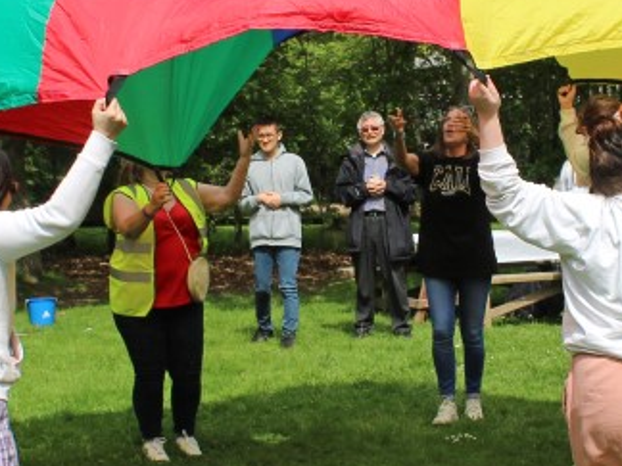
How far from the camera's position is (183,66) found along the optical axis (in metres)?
7.98

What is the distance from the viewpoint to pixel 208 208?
8072 millimetres

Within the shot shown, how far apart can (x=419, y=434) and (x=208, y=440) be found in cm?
125

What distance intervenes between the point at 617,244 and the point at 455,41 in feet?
3.03

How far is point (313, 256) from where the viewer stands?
71.6 ft

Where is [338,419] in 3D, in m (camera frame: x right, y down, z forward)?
(0.18, 1.17, 9.30)

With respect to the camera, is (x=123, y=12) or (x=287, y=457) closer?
(x=123, y=12)

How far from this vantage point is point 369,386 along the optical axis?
10378 millimetres

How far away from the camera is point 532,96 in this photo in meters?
19.4

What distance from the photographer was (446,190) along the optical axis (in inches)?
340

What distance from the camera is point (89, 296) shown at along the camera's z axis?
690 inches

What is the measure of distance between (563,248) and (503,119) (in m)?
14.7

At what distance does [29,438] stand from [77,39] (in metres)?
4.37

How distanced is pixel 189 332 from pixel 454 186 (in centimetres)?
177

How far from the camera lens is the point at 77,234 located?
80.2 ft

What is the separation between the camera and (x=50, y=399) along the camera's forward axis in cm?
1020

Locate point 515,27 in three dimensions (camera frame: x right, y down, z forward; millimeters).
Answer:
(722, -725, 5195)

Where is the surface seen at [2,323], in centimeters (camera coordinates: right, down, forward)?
(-99, 29, 483)

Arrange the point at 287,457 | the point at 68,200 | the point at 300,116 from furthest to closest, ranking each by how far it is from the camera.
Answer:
the point at 300,116
the point at 287,457
the point at 68,200

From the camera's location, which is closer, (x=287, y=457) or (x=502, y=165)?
(x=502, y=165)

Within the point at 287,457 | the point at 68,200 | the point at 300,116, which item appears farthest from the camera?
the point at 300,116

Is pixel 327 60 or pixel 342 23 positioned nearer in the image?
pixel 342 23

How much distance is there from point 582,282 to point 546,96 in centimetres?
1450
